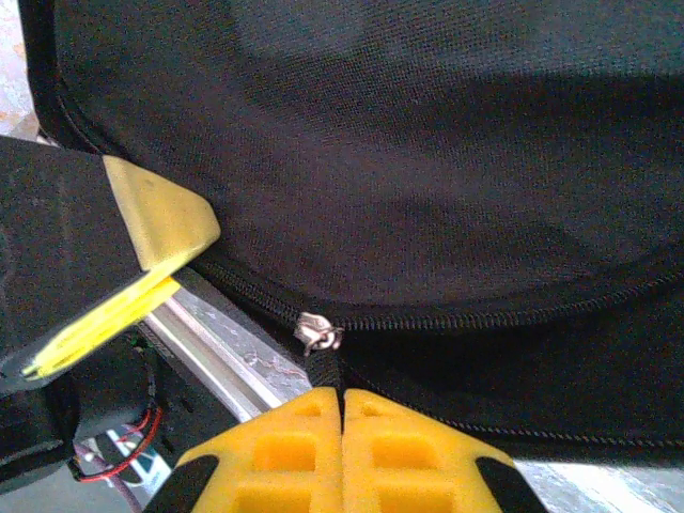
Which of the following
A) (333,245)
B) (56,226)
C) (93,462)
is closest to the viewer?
(56,226)

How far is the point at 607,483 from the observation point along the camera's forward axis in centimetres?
18.0

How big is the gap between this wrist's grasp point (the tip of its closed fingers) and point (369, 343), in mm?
25

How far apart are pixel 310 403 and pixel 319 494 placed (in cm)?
2.7

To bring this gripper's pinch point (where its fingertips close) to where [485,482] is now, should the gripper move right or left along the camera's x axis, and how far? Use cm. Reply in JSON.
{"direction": "right", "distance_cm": 1.9}

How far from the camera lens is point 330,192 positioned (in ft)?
0.414

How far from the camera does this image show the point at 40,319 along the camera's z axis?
0.093 m

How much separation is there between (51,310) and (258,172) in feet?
0.226

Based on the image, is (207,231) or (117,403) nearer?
(207,231)

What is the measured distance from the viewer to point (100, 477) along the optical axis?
0.845 feet

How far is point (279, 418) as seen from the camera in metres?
0.076

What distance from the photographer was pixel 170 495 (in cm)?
5.4

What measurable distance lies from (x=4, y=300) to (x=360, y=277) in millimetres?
86

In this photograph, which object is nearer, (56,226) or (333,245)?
(56,226)

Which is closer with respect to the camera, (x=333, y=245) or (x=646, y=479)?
(x=333, y=245)

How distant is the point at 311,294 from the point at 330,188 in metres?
0.033

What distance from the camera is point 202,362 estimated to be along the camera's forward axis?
11.79 inches

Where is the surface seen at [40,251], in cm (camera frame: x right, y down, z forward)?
(-7.3, 0.0, 9.8)

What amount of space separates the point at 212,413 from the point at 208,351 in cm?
4.3

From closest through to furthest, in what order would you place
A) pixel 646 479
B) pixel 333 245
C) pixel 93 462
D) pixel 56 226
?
pixel 56 226 < pixel 333 245 < pixel 646 479 < pixel 93 462

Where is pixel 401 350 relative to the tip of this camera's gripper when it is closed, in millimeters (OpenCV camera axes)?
(15, -8, 22)

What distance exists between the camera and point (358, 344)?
115mm

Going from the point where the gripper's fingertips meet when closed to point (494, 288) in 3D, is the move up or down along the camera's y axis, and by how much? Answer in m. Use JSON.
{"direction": "up", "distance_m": 0.026}

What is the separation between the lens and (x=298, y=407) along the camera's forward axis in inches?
3.17

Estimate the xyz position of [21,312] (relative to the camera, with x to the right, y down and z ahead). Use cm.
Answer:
(-7.2, 1.3, 9.2)

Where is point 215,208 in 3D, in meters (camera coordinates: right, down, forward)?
(-0.046, -0.015, 0.145)
